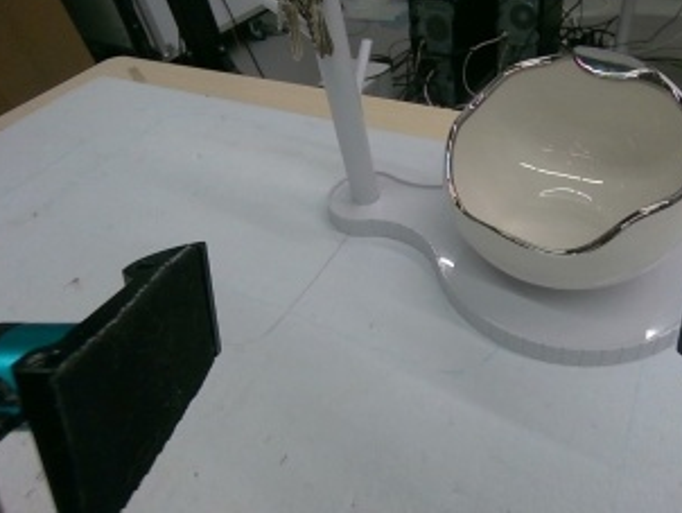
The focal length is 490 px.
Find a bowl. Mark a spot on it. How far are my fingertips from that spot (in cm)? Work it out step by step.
Where the fingertips would meet: at (433, 279), depth ≈ 11.2 cm
Bowl: at (576, 184), depth ≈ 31.2 cm
Ahead = object depth − fingertip depth = 31.2 − 11.2 = 20.0 cm
Right of the fingertips ≈ 10.8 cm
Down from the fingertips ≈ -4.6 cm
Straight-line distance = √(ahead² + right² + down²) = √(20.0² + 10.8² + (-4.6)²) = 23.2 cm
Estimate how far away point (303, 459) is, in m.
0.244
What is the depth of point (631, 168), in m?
0.293
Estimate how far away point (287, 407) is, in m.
0.265
